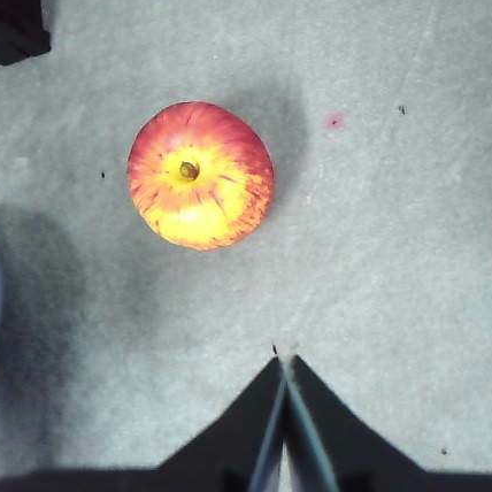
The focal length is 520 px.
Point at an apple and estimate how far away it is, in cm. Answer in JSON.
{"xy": [201, 173], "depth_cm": 25.5}
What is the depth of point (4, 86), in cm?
38.5
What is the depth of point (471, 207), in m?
0.267
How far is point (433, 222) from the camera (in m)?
0.273
